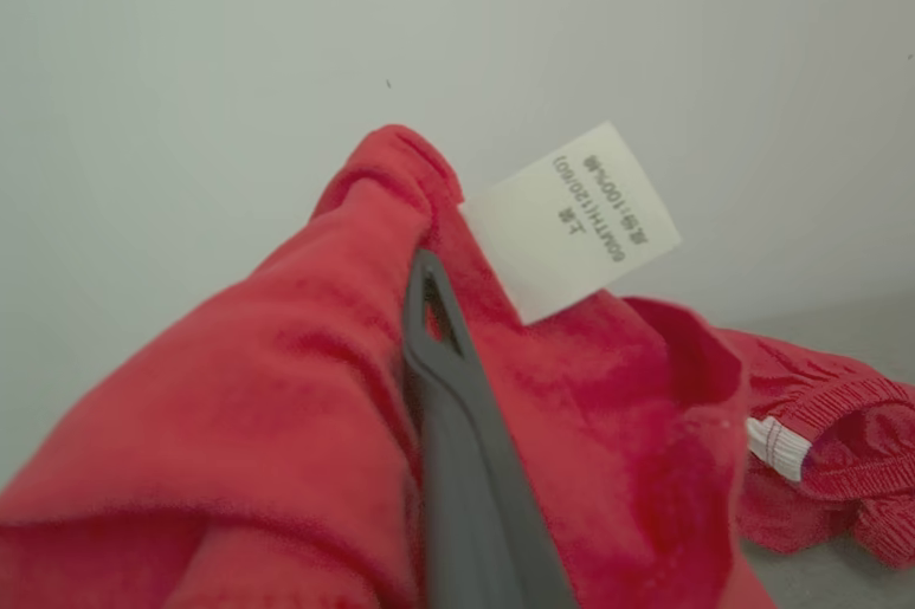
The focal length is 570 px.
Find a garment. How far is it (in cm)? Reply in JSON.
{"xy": [882, 462], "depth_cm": 25.2}
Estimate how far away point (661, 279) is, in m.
0.643
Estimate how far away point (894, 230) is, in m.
0.636
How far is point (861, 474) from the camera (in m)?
0.254
